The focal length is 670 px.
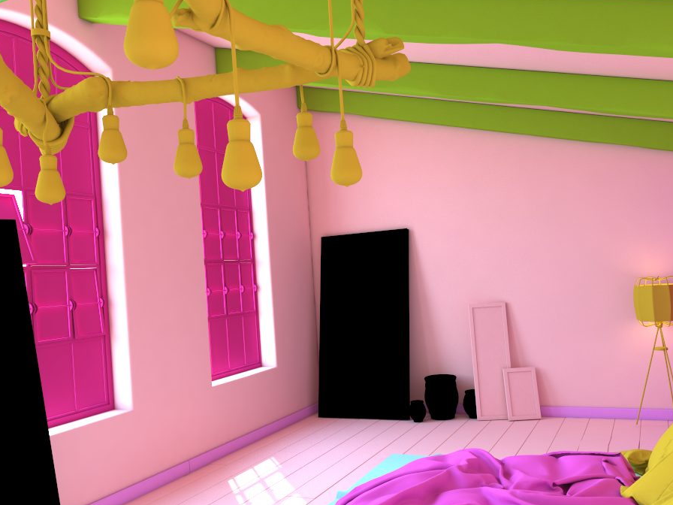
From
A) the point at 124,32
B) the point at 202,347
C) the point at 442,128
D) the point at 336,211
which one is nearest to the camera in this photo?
the point at 124,32

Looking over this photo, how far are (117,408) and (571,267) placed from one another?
4.81 meters

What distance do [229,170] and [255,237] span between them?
6085mm

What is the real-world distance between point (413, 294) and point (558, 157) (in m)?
2.25

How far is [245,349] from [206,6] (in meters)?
6.07

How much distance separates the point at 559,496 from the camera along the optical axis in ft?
11.5

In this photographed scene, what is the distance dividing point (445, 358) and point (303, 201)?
262cm

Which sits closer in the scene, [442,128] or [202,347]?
[202,347]

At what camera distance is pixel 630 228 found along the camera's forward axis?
22.8ft

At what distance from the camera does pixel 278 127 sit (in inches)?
315

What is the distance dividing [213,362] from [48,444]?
9.08 ft

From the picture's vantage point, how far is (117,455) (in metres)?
5.27

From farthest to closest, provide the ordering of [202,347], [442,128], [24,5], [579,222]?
[442,128] → [579,222] → [202,347] → [24,5]

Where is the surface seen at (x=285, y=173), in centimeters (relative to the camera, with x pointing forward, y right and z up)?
(808, -61, 95)

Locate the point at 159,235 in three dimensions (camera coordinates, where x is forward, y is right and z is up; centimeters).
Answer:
(593, -157, 15)

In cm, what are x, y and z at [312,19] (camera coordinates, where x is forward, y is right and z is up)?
(438, -16, 152)

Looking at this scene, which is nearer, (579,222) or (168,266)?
(168,266)

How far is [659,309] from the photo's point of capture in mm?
6355

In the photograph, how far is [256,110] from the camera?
759 cm

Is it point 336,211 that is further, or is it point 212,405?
point 336,211

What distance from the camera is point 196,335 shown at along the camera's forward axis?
6283 mm

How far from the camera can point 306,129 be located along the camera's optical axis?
244 centimetres

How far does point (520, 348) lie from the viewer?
24.3 feet
